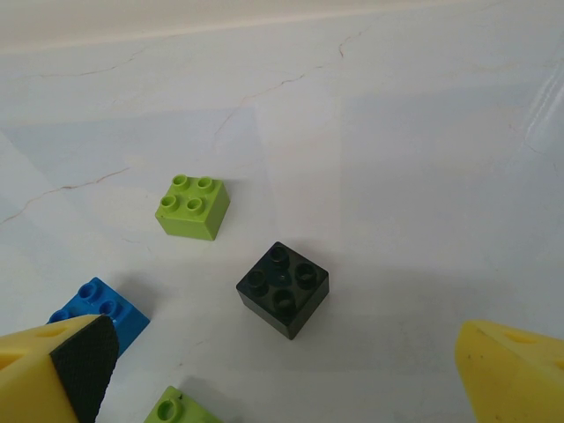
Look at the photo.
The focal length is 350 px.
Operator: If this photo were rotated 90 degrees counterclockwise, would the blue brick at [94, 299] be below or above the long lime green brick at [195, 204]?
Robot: below
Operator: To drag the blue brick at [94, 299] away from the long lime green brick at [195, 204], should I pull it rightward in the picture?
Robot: no
